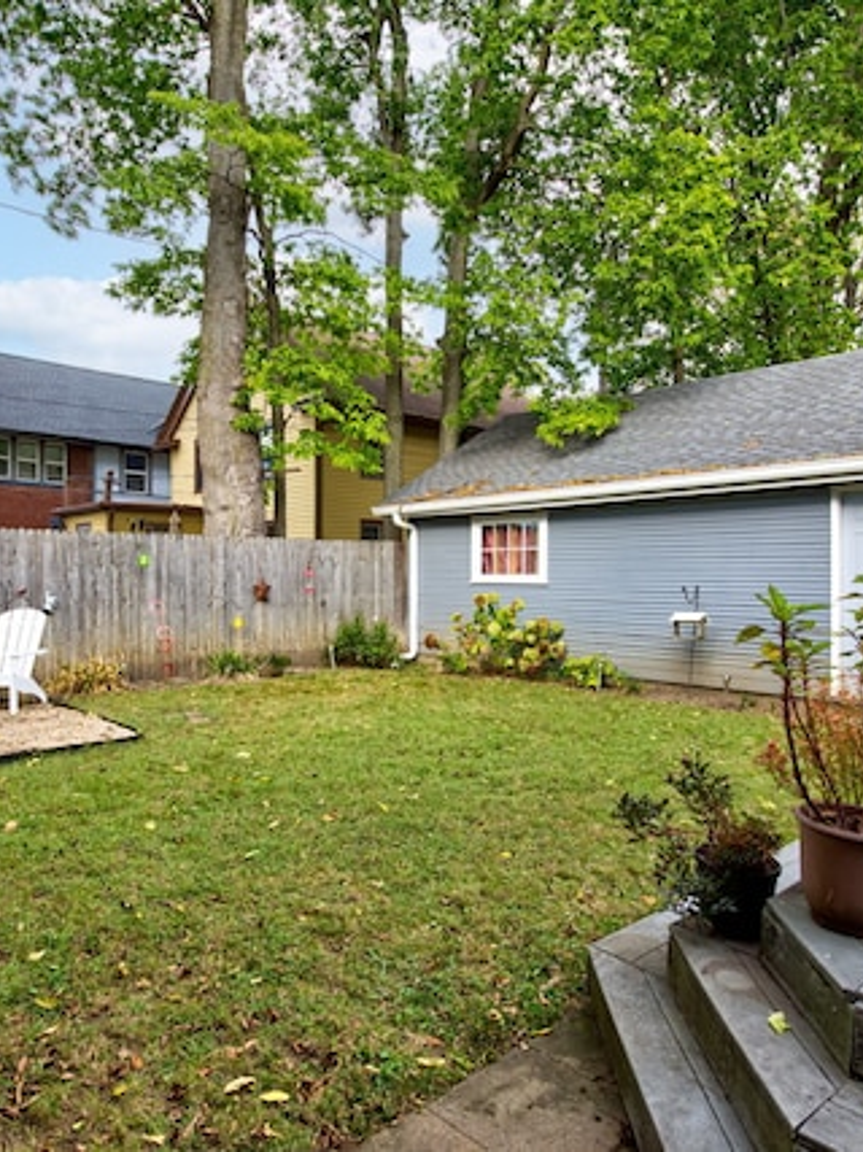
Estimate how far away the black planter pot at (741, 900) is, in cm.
222.9
